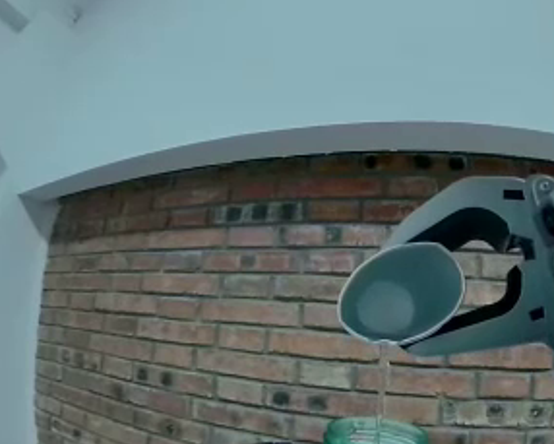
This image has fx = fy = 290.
I want to know how far pixel (x=440, y=165) is from the camera. (in inches) Leave out the unit. 24.1
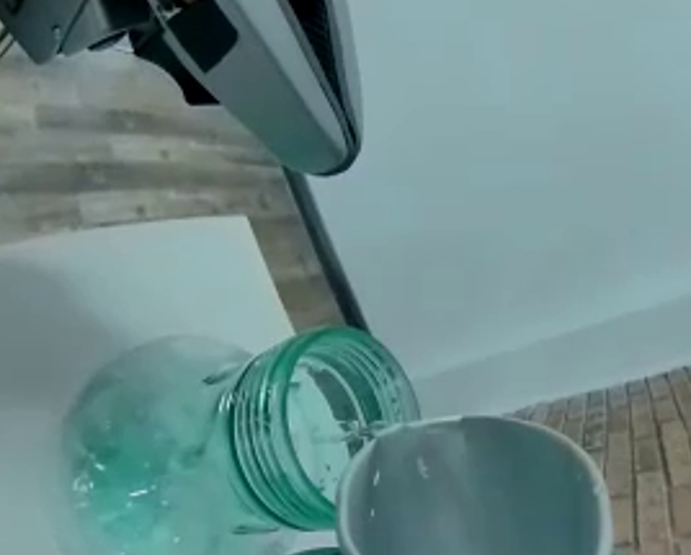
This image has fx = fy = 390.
I want to know how far pixel (x=506, y=197) is from the camera. (in inches) Leave out the unit. 47.4
